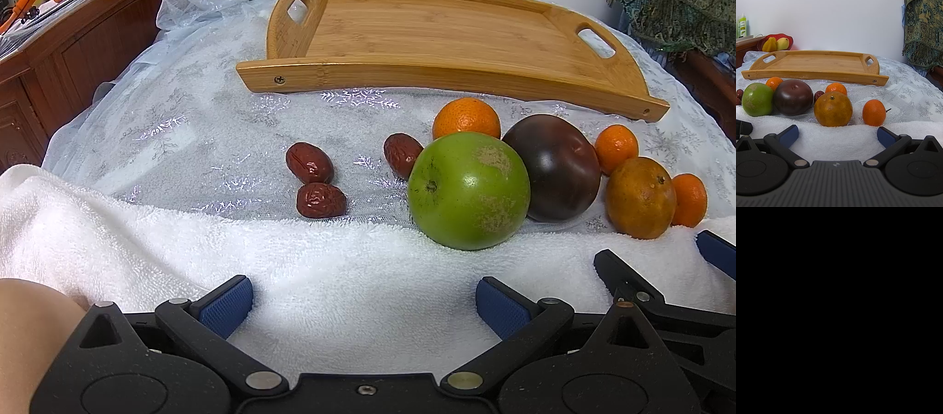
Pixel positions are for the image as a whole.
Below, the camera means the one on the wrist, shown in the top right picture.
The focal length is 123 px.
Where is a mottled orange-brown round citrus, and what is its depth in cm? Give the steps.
Pixel: (833, 108)
Edges: (813, 110), (852, 107)
Apparent span = √((852 - 813)² + (110 - 107)²) = 39 px
Actual span ≈ 5.2 cm
Distance = focal length · actual span / apparent span = 123 · 5.2 / 39 = 16.4 cm
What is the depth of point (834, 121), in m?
0.15
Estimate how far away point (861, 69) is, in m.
0.34
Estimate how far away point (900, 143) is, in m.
0.07
